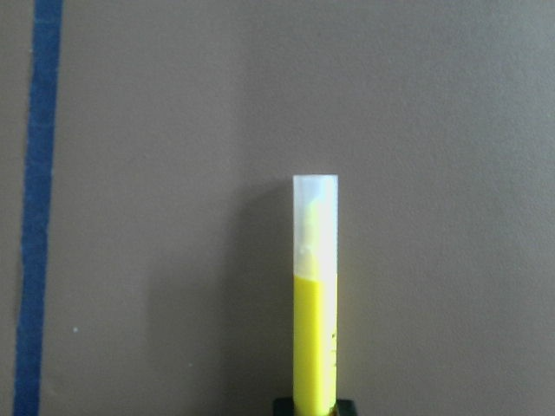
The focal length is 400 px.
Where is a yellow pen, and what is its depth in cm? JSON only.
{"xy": [315, 191], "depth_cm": 12.5}
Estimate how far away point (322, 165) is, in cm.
14.8
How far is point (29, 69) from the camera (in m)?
0.143
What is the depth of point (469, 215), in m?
0.150
